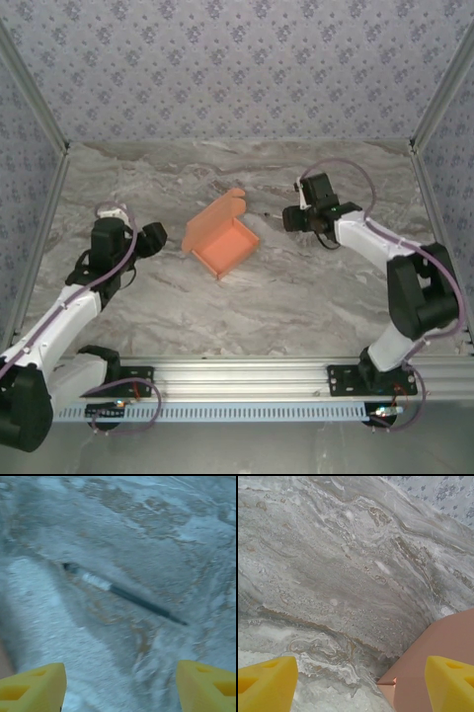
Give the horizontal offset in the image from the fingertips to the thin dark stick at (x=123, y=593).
0.004 meters to the right.

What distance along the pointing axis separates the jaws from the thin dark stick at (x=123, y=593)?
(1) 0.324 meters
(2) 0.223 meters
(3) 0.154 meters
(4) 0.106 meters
4

